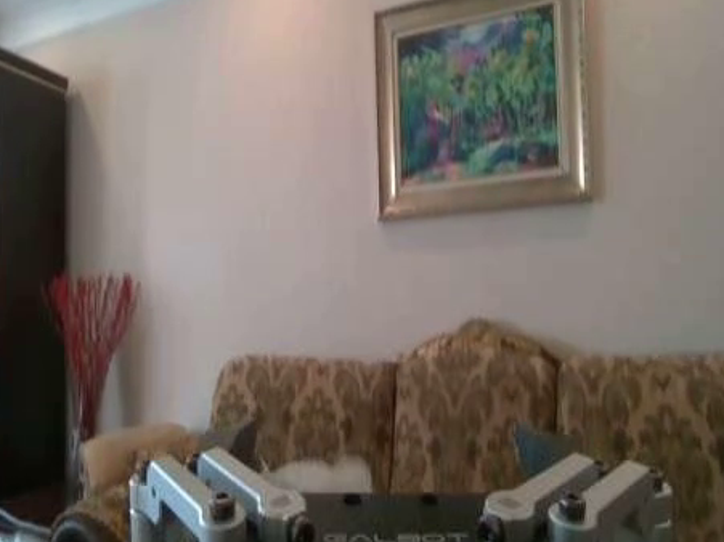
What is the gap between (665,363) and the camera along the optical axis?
5.054 feet

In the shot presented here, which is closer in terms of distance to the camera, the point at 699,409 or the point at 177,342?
the point at 699,409

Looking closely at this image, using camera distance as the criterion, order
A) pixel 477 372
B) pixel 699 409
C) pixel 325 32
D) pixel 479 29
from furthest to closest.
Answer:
pixel 325 32
pixel 479 29
pixel 477 372
pixel 699 409

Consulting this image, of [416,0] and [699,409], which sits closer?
[699,409]

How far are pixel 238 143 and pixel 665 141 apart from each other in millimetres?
1728

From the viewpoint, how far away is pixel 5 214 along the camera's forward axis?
2.47m

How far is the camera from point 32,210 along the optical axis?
260.2 centimetres

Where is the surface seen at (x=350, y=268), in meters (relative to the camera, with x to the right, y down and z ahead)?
(-0.050, -0.009, 2.183)

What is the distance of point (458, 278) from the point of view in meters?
2.03

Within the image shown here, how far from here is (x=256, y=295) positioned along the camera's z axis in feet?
7.68

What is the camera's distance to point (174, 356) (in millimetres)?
2491

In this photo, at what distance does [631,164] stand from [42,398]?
2.78 meters

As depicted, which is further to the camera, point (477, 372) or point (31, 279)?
point (31, 279)

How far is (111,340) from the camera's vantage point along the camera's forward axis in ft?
8.19

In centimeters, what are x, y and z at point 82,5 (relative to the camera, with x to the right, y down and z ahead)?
(-156.4, -111.4, 286.5)

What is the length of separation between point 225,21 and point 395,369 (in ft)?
4.98

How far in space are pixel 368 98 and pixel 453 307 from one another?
0.74 meters

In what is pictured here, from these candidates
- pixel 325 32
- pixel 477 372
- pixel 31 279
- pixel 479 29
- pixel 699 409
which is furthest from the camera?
pixel 31 279

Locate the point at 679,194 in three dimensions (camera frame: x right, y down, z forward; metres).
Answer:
(1.066, -0.193, 1.770)

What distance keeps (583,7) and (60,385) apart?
108.95 inches

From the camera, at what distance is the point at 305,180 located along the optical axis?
2.28m

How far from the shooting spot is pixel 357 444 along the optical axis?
1801 millimetres

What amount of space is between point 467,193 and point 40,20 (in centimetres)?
262.6
